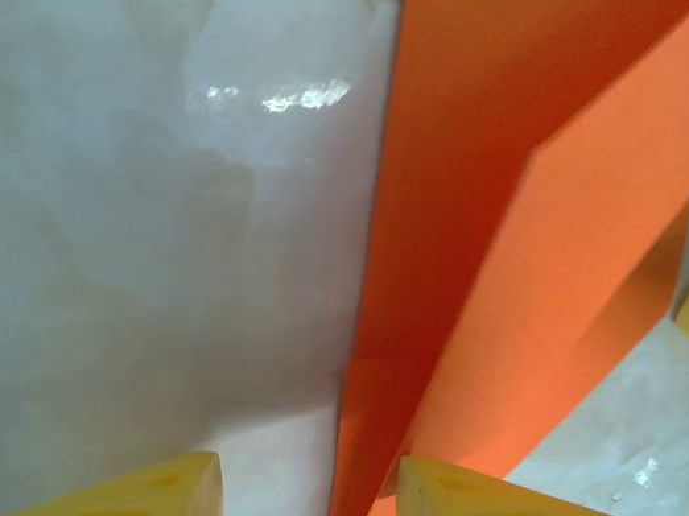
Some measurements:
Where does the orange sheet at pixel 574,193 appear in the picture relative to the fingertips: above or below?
In the picture, the orange sheet at pixel 574,193 is above the fingertips.

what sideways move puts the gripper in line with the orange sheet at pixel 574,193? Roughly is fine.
Centering the tool tip on the orange sheet at pixel 574,193 calls for a sideways translation of 4 centimeters to the right.

